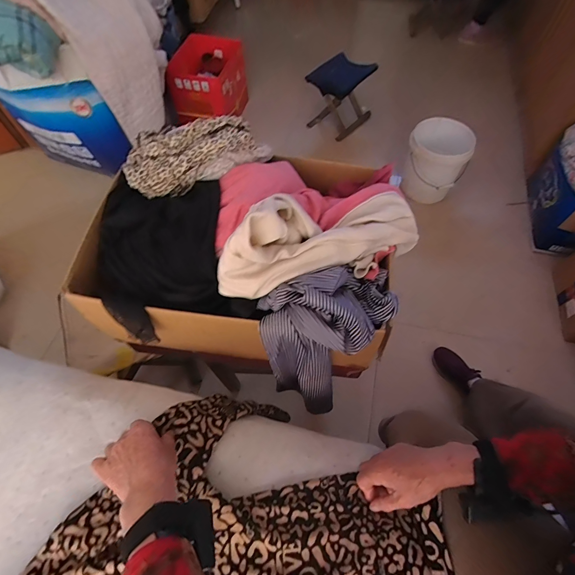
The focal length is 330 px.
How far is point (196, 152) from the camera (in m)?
0.506
